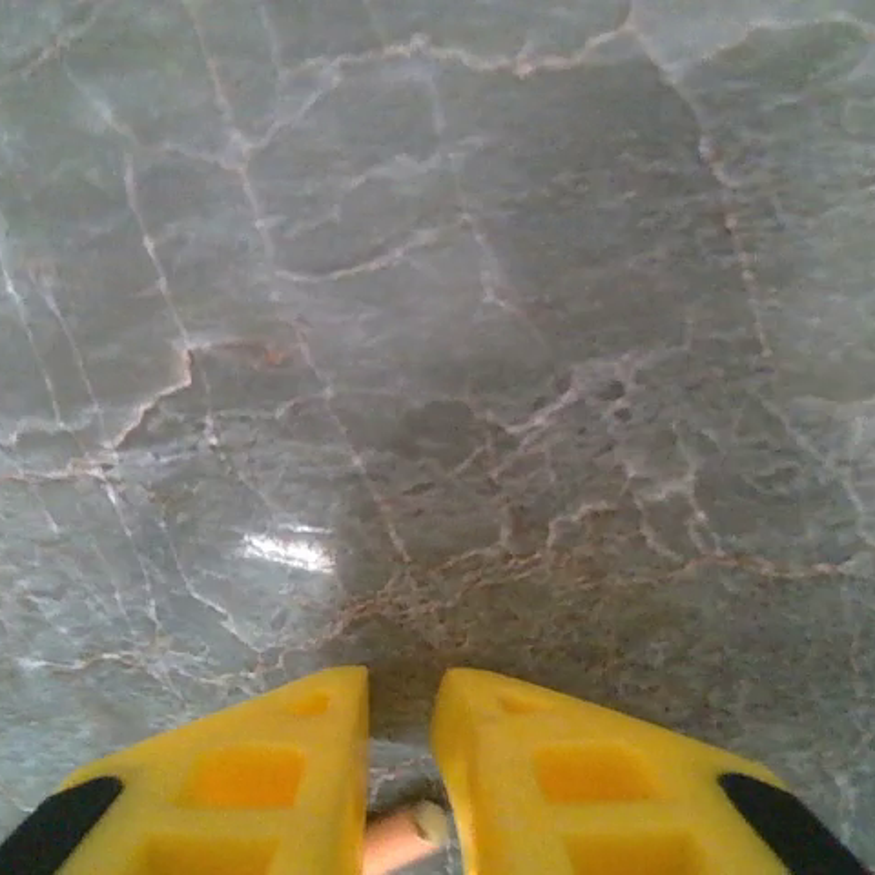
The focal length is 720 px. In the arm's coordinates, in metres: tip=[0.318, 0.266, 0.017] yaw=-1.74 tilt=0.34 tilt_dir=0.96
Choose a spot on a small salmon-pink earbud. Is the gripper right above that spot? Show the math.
Small salmon-pink earbud: at (400, 843)
Where the gripper would land: (420, 699)
Error right in the image: about -0.002 m
Error up in the image: about -0.022 m
Image right, in the arm's axes = (cos(yaw), sin(yaw)) = (cos(-1.74), sin(-1.74)) = (-0.168, -0.986)
Image up, in the arm's axes = (-sin(yaw), cos(yaw)) = (0.986, -0.168)
Move = error right * image right + error up * image up = -0.002 * (-0.168, -0.986) + (-0.022) * (0.986, -0.168) = (-0.021, 0.006) m
Target = tip + move = (0.318, 0.266) + (-0.021, 0.006) = (0.297, 0.272) m
Length of the move = sqrt((-0.021)^2 + 0.006^2) = 0.022 m
Lined up (within 0.02 m)? 0.022 >= 0.02, so no
